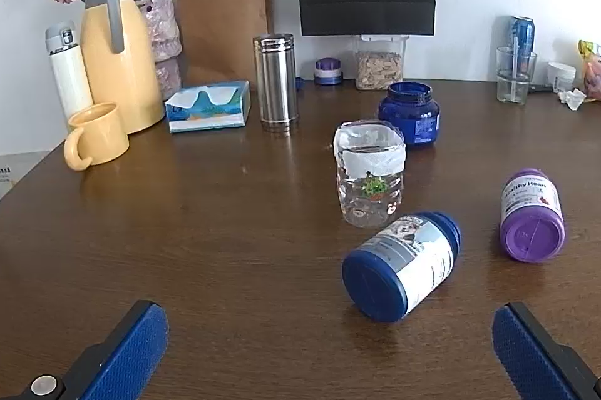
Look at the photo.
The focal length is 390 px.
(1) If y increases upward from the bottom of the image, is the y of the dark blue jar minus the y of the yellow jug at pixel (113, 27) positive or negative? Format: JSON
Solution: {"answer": "negative"}
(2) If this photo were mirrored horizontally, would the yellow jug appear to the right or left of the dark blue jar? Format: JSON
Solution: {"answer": "right"}
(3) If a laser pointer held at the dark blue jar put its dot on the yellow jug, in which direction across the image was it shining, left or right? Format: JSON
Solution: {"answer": "left"}
